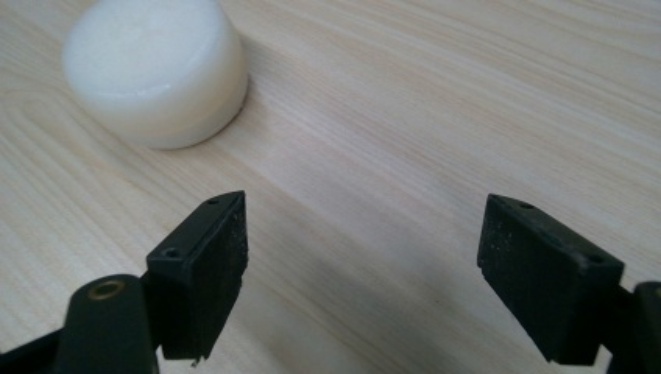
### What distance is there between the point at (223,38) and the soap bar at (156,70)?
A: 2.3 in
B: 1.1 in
B

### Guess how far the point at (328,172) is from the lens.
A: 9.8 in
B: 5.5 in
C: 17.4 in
B

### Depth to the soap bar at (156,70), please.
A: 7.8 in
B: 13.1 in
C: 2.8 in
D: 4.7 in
D

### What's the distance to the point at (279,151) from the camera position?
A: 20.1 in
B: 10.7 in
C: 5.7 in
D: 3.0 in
C

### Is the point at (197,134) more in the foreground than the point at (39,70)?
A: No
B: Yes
B

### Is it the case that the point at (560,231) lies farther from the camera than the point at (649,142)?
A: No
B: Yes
A

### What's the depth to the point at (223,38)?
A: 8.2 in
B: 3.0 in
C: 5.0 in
C

